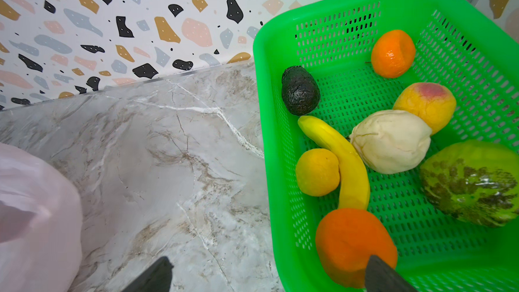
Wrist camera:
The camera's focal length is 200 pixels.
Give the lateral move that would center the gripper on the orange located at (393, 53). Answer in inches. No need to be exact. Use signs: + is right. 7
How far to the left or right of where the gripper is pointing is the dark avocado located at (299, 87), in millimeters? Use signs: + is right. 47
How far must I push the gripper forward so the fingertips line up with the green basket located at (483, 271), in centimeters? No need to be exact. 5
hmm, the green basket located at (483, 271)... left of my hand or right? right
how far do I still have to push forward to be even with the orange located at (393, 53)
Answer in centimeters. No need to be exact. 25
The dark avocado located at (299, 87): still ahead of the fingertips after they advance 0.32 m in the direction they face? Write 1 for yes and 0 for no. 0
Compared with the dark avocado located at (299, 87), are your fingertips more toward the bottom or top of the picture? bottom
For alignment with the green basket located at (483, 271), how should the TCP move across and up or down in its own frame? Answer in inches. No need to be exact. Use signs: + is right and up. (8, -3)
